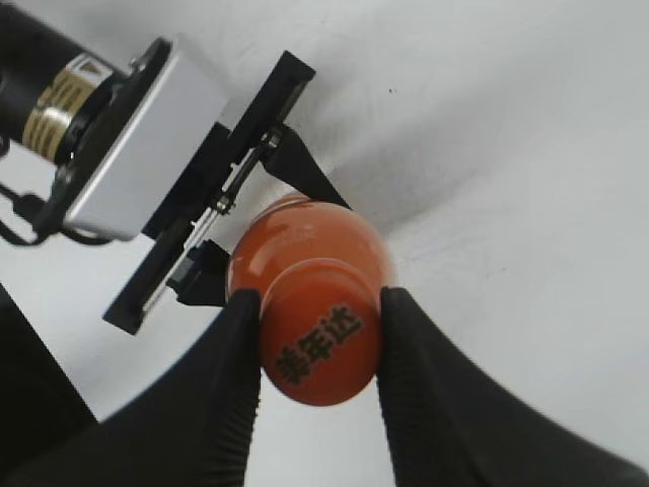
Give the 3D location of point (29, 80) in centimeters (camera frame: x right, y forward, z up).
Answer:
(-12.2, 20.6, 5.9)

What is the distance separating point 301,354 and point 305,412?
266mm

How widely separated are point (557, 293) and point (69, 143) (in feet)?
1.05

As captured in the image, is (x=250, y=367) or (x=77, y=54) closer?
(x=250, y=367)

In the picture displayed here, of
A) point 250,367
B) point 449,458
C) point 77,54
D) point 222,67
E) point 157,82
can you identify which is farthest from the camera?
point 222,67

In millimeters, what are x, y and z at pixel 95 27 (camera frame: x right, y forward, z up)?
(-159, 346, 136)

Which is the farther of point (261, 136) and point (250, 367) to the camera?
point (261, 136)

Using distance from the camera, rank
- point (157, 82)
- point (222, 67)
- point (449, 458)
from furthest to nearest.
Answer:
point (222, 67)
point (157, 82)
point (449, 458)

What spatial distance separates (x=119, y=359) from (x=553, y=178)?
0.33 meters

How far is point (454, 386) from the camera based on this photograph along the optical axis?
78 mm

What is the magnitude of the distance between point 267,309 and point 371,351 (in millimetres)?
25

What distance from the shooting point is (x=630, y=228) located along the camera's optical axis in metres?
0.36

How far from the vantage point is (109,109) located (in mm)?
163

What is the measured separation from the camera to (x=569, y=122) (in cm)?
35.4

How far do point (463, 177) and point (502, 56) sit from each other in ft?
0.29

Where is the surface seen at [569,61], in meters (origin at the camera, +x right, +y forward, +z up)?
(0.170, 0.352, 0.115)

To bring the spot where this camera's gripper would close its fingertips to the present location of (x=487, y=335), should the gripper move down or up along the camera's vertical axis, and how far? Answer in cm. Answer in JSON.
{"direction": "down", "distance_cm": 5.3}

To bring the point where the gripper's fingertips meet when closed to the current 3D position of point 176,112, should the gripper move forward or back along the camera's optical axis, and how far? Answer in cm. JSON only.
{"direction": "forward", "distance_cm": 3.5}

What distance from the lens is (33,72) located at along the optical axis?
0.679 feet

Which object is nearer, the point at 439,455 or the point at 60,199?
the point at 439,455

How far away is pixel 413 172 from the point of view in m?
0.35

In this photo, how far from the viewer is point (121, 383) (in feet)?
1.15

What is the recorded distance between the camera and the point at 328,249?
0.514 feet

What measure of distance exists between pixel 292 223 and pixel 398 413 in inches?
3.43

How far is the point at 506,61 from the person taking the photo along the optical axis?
0.35 meters

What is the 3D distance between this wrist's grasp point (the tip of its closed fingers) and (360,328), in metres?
0.01

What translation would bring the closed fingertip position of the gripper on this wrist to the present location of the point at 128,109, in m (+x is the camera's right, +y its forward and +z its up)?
(-0.060, 0.032, 0.061)
